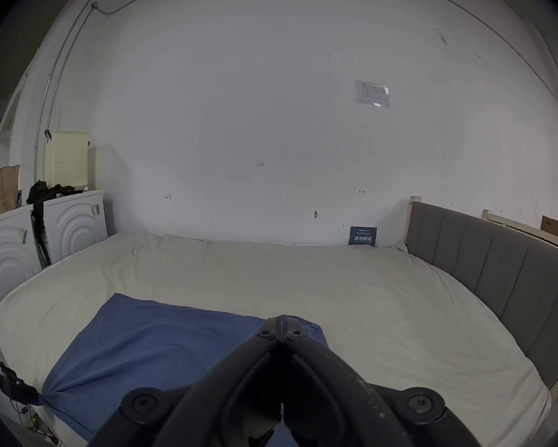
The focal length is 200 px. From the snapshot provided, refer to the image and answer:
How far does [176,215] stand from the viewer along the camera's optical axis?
1.256 meters

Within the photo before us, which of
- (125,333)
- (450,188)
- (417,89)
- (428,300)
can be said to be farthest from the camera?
(450,188)

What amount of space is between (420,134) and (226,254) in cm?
140.8

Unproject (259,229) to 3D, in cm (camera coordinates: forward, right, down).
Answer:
(122.8, -11.9, 3.8)

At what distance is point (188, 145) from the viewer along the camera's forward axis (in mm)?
1156

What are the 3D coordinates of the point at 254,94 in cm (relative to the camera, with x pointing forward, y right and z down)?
(106.1, -15.5, -79.0)

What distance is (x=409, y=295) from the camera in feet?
1.876

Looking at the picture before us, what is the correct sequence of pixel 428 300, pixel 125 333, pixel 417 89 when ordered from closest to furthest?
pixel 125 333, pixel 428 300, pixel 417 89

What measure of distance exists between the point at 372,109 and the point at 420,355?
1.258 m

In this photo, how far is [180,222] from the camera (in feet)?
4.144

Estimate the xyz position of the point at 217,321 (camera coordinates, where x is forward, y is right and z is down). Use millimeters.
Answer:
(450, -156, 244)

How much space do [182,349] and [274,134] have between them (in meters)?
1.118

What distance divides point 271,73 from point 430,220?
124.2cm

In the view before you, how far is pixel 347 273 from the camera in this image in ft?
2.533

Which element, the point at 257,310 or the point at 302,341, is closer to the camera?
the point at 302,341

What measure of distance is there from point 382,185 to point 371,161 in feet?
0.546

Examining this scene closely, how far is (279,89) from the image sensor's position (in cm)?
104.3

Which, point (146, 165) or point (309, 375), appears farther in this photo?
point (146, 165)

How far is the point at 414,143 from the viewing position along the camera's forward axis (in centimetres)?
103.5

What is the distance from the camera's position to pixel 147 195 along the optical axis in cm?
124.8

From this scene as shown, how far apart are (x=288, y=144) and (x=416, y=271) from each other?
0.954 meters

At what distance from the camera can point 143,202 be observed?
126.1 centimetres

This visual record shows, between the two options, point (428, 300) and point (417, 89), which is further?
point (417, 89)
